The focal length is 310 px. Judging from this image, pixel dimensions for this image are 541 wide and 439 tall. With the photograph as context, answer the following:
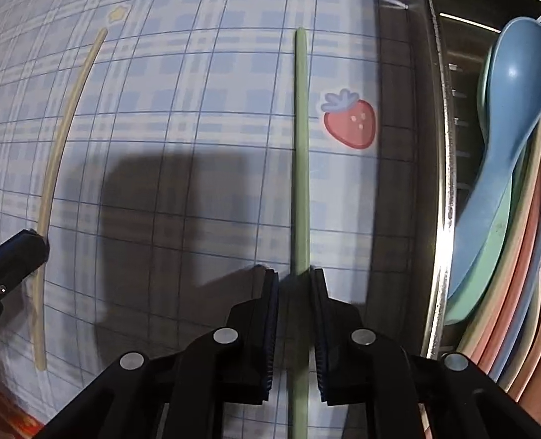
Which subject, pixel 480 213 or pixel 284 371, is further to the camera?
pixel 284 371

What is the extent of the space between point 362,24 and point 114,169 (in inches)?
5.92

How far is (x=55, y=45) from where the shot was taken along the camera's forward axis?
15.5cm

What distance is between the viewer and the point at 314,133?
13.2cm

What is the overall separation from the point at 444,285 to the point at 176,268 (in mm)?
112

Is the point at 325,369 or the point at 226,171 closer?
the point at 325,369

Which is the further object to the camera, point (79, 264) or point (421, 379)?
point (79, 264)

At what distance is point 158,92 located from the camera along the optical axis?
5.59 inches

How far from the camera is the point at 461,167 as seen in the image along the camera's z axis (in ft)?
0.406

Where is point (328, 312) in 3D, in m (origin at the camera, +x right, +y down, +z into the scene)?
(0.018, 0.030, 0.094)

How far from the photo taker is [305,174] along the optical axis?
132 mm

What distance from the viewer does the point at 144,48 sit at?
0.144m

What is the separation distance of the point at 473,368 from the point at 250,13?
0.595 feet

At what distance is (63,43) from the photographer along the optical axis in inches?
6.05

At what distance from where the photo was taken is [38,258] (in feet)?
0.451

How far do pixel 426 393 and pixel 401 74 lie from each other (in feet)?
0.448

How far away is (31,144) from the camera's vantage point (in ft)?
0.501

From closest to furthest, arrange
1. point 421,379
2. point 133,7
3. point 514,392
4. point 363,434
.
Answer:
point 421,379
point 514,392
point 363,434
point 133,7

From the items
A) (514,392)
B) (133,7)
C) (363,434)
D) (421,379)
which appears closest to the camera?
(421,379)

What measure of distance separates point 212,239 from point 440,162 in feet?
0.324

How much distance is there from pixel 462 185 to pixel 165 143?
5.67 inches

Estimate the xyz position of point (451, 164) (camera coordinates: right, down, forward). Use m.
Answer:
(0.059, -0.017, 0.086)

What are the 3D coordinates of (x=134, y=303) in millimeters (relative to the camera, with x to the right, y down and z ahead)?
(-69, 43, 140)
